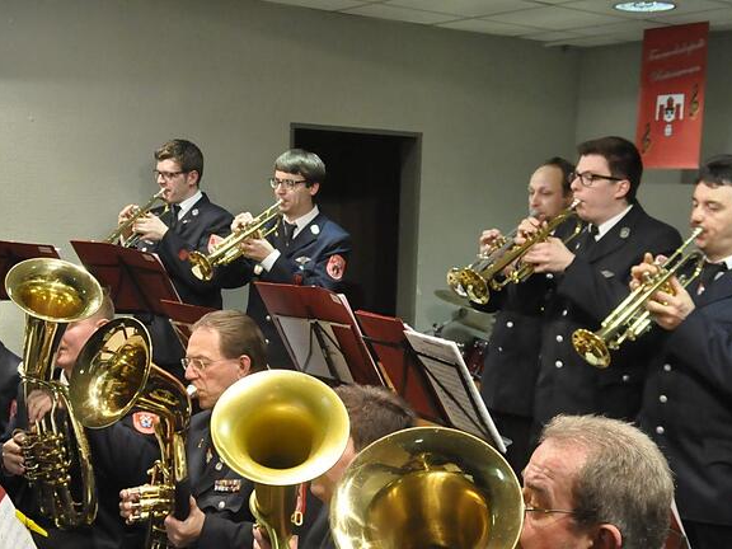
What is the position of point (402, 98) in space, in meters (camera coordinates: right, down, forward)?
(0.26, -1.25, 7.54)

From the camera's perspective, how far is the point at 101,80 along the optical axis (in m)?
6.41

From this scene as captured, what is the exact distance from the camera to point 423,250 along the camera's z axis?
777 cm

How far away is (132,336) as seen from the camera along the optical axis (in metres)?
2.95

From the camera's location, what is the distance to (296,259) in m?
5.13

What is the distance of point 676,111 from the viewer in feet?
23.7

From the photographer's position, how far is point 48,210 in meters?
6.33

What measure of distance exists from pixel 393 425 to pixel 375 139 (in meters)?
5.55

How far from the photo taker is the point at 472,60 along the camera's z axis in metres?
7.82

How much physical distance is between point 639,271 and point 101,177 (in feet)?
13.5

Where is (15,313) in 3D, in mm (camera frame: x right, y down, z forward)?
(-2104, 233, 6405)

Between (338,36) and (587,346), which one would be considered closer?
(587,346)

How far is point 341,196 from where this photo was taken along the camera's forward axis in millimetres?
8027

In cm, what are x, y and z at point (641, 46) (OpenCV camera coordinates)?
(204, -169, 782)

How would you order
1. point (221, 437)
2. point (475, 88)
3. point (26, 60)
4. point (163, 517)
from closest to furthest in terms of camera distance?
point (221, 437) → point (163, 517) → point (26, 60) → point (475, 88)

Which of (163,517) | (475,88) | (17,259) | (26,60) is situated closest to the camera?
(163,517)

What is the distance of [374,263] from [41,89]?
2891 mm

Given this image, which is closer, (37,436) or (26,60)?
(37,436)

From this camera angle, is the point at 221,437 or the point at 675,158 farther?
the point at 675,158

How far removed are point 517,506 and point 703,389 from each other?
5.28 feet

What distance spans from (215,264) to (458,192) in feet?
10.5

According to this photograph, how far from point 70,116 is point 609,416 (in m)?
4.01

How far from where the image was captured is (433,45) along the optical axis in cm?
763
